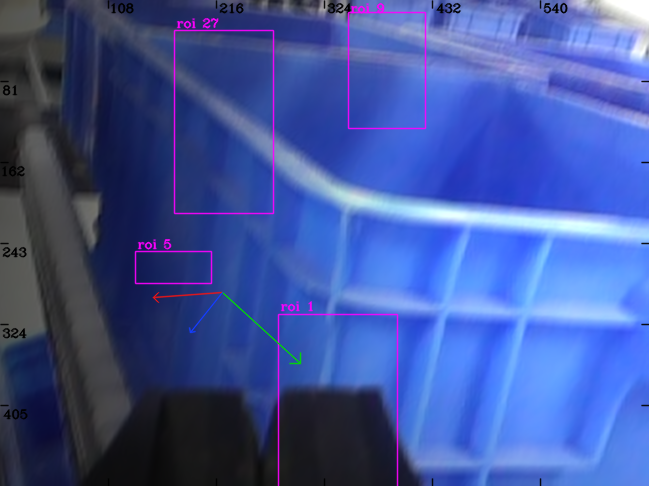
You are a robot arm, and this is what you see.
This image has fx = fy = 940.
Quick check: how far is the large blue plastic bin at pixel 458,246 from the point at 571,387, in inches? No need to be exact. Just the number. 3
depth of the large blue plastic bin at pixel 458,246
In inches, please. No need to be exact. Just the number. 11
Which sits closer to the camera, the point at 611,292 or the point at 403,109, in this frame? point at 611,292
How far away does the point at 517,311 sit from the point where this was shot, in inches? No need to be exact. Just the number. 12
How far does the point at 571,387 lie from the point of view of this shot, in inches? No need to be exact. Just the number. 13
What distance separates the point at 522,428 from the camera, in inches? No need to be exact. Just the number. 13
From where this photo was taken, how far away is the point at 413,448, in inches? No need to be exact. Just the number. 12
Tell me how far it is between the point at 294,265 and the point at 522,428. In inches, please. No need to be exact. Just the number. 4
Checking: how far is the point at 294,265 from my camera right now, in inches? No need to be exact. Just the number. 11
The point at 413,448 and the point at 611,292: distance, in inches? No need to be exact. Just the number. 3
